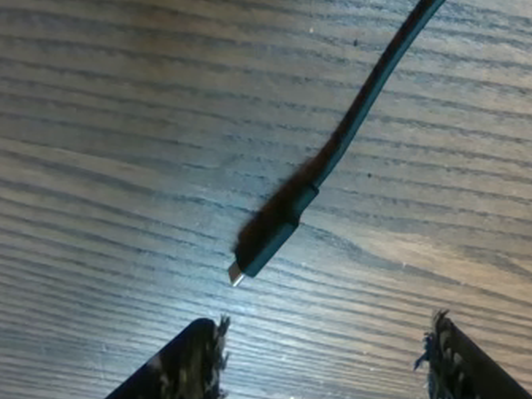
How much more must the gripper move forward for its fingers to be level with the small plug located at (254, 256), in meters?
0.069 m

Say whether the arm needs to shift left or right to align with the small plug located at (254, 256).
left

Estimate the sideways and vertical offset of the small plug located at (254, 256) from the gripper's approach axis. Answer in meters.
left by 0.025 m, down by 0.029 m

